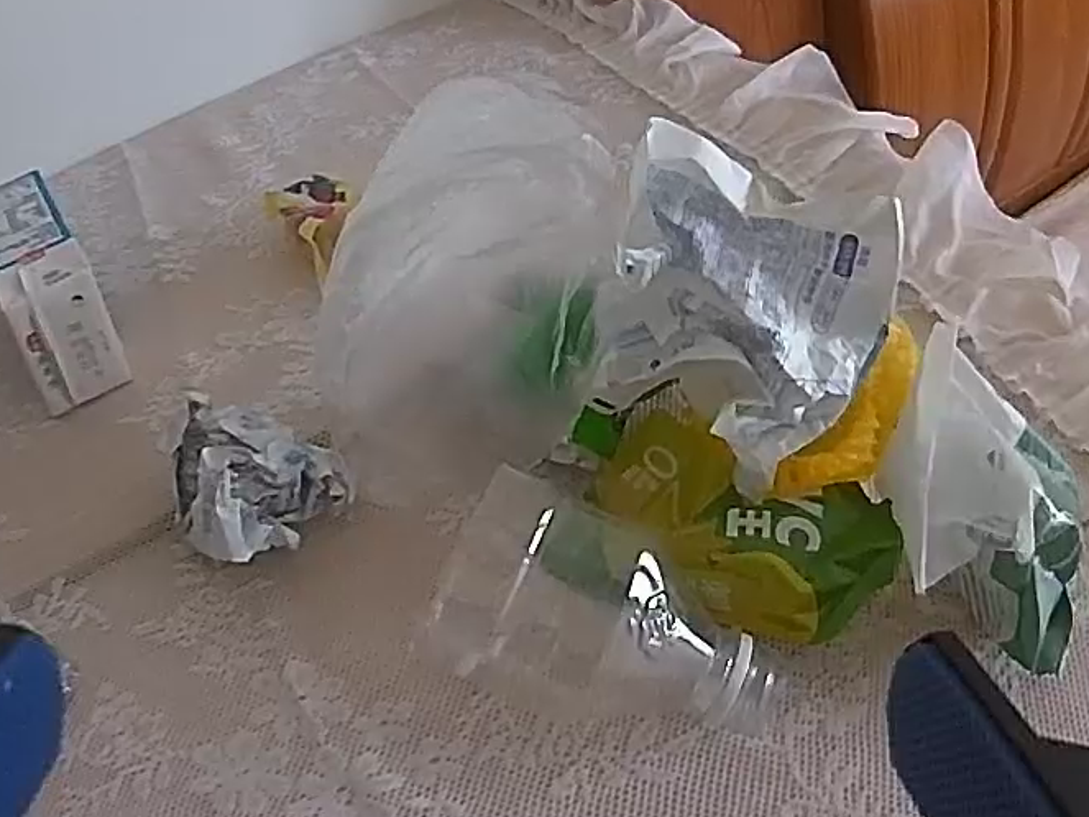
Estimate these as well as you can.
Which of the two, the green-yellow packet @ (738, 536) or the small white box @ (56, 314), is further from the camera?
I'd go with the small white box.

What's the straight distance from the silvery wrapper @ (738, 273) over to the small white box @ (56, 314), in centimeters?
Estimated: 26.9 centimeters.

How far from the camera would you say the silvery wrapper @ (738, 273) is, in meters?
It's 0.292 meters away.

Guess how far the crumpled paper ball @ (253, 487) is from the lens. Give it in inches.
Around 13.2 inches.

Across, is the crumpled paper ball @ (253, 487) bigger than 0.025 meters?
yes

